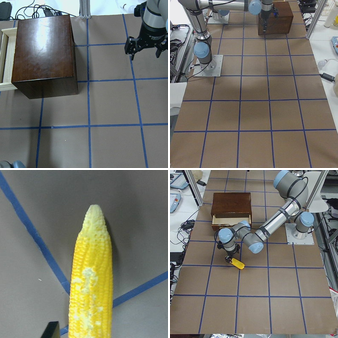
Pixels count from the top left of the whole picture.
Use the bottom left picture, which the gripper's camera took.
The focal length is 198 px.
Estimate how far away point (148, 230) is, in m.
0.253
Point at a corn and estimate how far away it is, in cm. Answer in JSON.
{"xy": [91, 291], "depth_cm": 21.4}
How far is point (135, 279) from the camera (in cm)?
26.3
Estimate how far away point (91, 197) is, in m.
0.240
